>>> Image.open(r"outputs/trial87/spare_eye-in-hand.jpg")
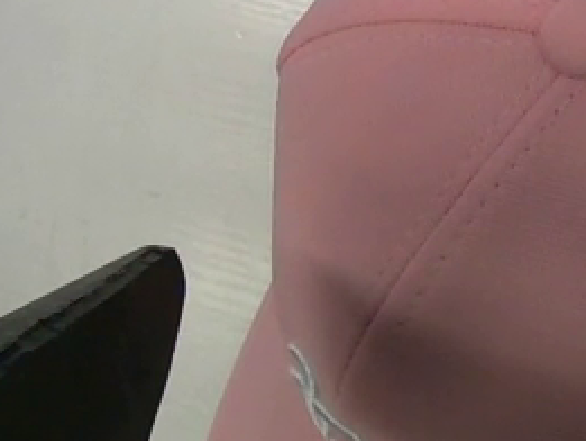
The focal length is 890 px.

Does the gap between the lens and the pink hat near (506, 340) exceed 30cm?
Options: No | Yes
No
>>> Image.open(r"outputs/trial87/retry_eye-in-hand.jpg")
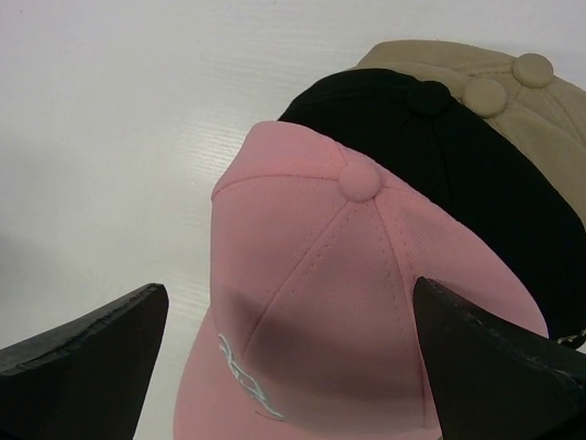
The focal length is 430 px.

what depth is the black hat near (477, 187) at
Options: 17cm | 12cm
17cm
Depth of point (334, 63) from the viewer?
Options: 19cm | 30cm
30cm
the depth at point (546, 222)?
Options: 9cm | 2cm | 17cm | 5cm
17cm
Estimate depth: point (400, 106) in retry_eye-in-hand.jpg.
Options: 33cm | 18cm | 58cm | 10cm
18cm
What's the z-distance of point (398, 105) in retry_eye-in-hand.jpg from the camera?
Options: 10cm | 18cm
18cm
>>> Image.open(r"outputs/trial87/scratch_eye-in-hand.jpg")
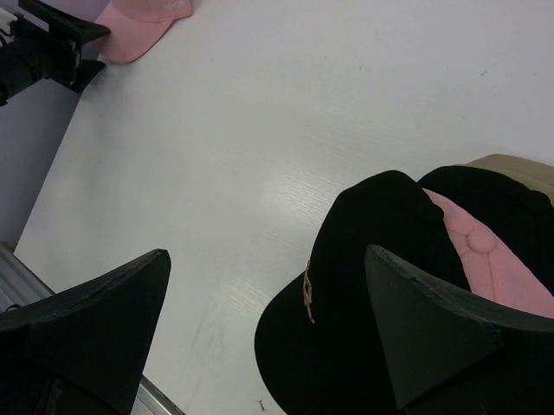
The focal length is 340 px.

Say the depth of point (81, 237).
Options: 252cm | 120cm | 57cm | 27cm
57cm
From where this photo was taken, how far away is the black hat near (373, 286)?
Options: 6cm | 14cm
14cm
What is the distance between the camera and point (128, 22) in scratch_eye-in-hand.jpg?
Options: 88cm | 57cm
57cm
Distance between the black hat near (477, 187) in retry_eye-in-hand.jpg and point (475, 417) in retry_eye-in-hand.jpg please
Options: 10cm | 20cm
10cm
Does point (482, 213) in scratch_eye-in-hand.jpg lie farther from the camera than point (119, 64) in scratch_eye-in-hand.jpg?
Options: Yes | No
No
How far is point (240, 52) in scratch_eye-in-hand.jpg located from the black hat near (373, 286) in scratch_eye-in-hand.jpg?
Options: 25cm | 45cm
45cm
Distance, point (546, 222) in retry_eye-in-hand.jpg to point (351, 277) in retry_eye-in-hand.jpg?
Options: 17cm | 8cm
8cm
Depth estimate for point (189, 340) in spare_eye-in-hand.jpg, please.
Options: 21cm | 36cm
36cm
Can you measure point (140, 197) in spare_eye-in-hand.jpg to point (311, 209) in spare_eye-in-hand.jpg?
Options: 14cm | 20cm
20cm
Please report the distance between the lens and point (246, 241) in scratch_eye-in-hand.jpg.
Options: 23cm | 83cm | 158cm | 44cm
44cm
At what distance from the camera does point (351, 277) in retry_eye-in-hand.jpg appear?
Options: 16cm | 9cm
16cm
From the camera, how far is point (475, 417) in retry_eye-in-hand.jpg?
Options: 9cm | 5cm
9cm
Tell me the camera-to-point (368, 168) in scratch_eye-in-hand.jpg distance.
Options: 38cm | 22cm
38cm
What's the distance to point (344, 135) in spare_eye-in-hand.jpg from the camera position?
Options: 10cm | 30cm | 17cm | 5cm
17cm
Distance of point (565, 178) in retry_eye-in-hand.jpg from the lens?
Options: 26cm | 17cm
17cm
